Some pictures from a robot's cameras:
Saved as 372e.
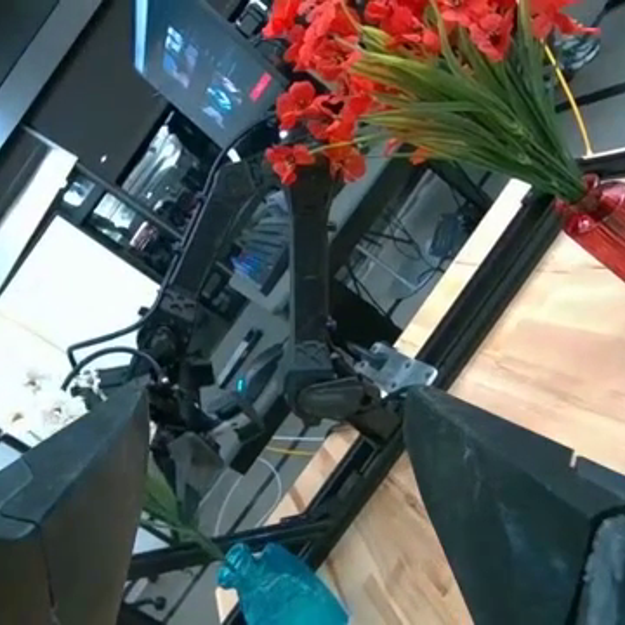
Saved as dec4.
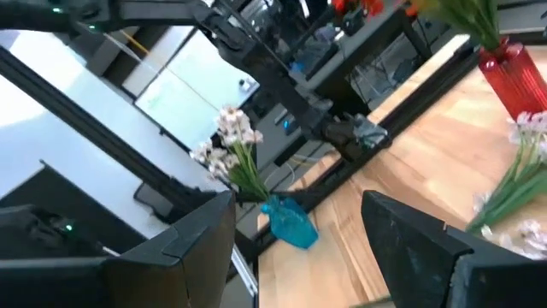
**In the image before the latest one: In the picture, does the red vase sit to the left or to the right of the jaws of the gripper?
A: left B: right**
B

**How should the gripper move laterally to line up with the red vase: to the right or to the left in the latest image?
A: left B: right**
B

